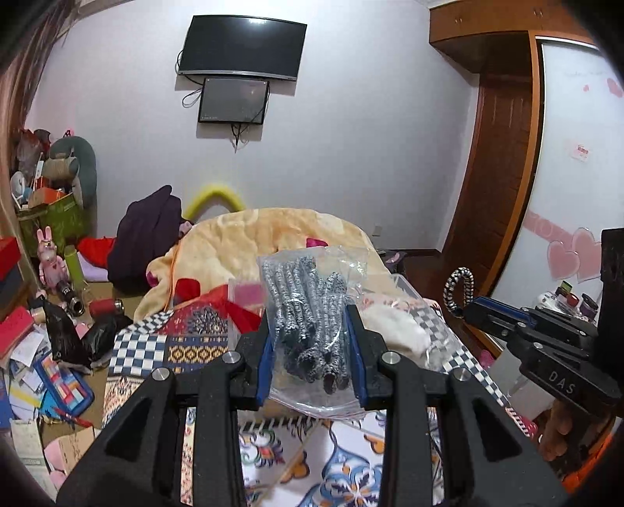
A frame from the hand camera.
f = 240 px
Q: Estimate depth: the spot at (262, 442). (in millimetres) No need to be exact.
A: It's roughly 178 mm from the lens.
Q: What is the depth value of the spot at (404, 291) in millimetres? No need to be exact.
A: 341 mm, roughly.
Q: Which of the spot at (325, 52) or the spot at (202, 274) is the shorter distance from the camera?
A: The spot at (202, 274) is nearer.
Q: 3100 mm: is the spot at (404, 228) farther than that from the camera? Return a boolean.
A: false
